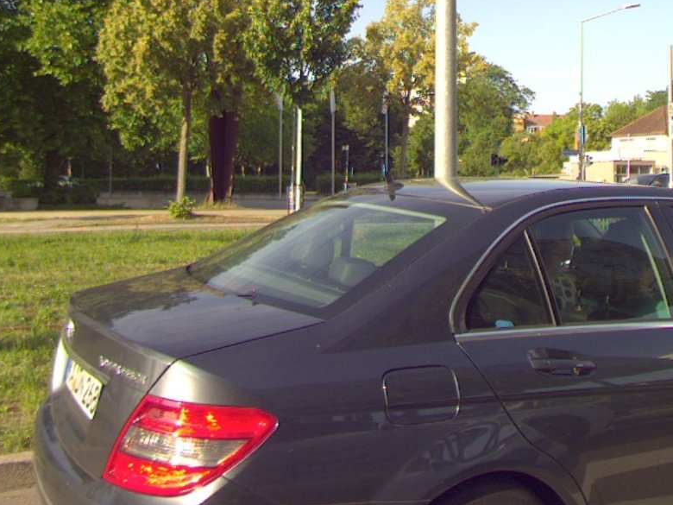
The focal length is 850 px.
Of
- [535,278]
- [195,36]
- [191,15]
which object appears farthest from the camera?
[195,36]

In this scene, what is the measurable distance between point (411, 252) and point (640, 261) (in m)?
0.95

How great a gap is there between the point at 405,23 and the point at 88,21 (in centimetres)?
1342

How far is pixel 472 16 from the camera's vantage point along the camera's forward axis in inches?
1385

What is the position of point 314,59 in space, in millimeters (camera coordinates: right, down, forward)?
(-433, -3766, 16987)

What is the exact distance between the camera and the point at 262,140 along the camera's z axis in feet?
228

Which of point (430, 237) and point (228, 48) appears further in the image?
point (228, 48)

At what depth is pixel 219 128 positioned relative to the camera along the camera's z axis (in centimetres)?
4124

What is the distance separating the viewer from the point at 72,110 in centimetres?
3969

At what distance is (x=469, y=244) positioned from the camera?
2559mm

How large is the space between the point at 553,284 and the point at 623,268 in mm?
640

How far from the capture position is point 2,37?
35225mm

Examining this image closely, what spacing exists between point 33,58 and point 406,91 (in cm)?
1657

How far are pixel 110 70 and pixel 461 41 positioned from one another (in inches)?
566

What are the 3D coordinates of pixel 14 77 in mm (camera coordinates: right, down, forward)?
(-13837, -7288, 36823)

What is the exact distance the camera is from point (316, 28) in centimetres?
1677

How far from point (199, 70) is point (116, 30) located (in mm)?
4225

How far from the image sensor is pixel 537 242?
3.76 m

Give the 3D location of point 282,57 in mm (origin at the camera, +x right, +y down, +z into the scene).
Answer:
(-1072, -3764, 16857)

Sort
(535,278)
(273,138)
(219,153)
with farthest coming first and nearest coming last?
(273,138) > (219,153) > (535,278)

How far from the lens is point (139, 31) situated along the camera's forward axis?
2790 cm

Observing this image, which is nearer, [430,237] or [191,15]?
[430,237]

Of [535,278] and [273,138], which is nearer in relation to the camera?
[535,278]
